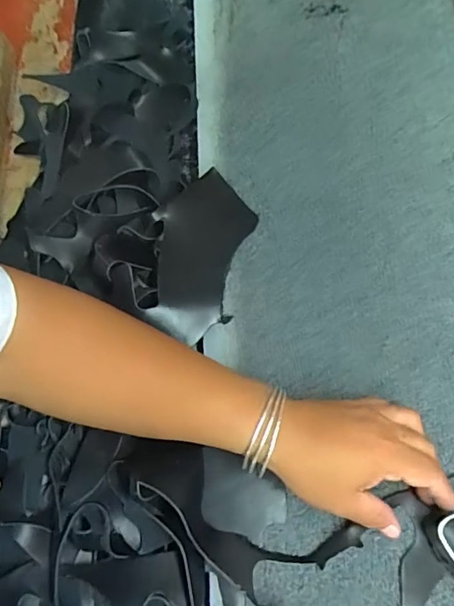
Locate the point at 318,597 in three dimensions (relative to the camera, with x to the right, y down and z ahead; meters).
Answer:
(0.067, 0.216, 0.351)

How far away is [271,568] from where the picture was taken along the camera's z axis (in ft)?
1.168

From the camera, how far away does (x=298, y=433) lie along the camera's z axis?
32.2cm

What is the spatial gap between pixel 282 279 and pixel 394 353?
0.117 m

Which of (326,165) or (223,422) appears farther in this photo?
(326,165)

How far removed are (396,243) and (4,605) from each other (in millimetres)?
434

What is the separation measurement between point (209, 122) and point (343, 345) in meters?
0.256

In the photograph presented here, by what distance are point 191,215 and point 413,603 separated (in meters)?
0.357

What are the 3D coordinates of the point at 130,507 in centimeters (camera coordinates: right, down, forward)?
(-7.2, 15.2, 35.7)

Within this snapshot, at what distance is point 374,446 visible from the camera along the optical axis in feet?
1.048

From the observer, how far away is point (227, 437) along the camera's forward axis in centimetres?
32.7

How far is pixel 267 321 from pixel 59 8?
421 mm

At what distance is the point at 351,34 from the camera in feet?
1.735

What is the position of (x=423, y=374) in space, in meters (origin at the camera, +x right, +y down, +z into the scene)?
(0.167, 0.061, 0.407)

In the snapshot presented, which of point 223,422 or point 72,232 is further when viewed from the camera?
point 72,232

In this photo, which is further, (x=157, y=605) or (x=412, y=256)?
(x=412, y=256)

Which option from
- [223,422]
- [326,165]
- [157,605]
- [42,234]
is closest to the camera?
[223,422]

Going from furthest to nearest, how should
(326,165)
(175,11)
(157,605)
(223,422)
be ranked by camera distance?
(175,11), (326,165), (157,605), (223,422)

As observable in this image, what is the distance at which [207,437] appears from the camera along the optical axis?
33.5 centimetres

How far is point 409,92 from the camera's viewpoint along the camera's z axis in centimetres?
50.3

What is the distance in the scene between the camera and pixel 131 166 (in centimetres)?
44.0

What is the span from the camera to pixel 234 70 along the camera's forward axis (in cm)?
49.9

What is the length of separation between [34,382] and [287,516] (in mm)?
213
